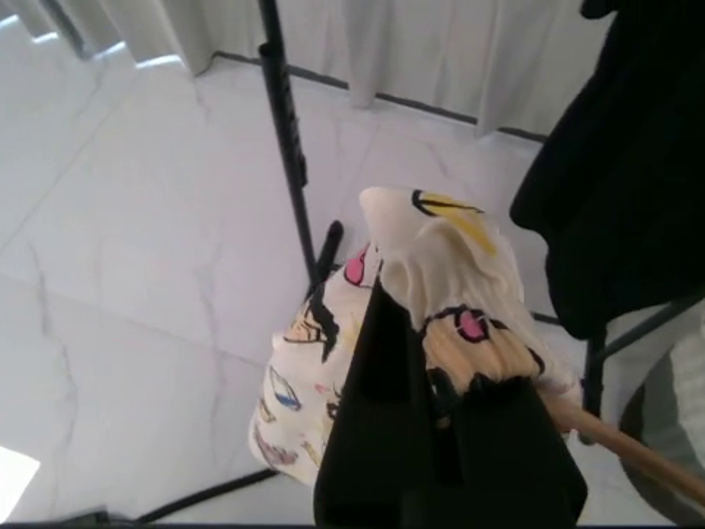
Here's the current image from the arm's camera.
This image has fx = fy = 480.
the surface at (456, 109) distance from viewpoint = 57.8 in
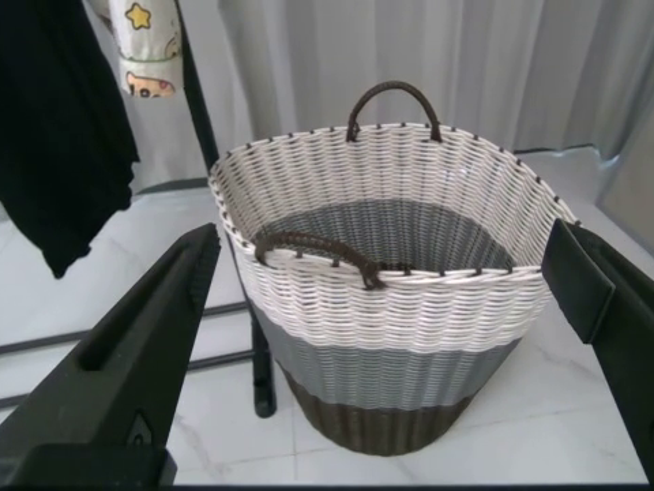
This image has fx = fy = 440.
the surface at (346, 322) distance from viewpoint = 20.5 in
